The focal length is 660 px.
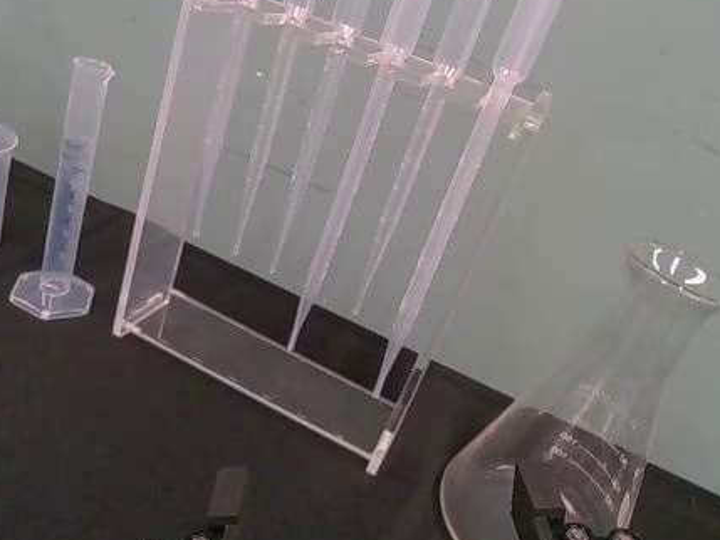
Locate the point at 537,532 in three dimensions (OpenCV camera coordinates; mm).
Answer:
(41, 61, 155)

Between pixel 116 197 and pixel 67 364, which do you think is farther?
pixel 116 197

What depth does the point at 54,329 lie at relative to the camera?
335 millimetres

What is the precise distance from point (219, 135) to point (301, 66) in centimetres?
37.3

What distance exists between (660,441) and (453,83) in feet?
1.778

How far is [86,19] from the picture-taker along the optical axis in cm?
71.2

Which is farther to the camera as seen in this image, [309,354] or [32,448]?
[309,354]

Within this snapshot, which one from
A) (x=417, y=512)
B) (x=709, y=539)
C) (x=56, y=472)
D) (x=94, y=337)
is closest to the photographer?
(x=56, y=472)

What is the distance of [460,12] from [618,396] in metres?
0.166

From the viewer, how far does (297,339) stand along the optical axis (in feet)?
1.284

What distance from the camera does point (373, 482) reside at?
1.043 ft

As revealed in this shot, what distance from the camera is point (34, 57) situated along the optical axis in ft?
2.465

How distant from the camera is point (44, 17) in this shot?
72.8 cm

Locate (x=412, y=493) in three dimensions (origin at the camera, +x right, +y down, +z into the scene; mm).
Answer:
(25, 107, 320)

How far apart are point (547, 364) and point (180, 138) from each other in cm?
48.7

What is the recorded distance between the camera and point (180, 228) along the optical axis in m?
0.350

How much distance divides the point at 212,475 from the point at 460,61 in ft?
0.676

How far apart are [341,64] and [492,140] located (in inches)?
2.78

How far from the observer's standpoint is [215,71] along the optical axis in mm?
301

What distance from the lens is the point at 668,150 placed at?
579mm

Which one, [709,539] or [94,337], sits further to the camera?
[709,539]

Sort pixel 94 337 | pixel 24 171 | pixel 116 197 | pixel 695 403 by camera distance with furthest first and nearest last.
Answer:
pixel 116 197, pixel 695 403, pixel 24 171, pixel 94 337

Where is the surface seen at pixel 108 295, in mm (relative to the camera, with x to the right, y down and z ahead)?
(-144, 15, 373)
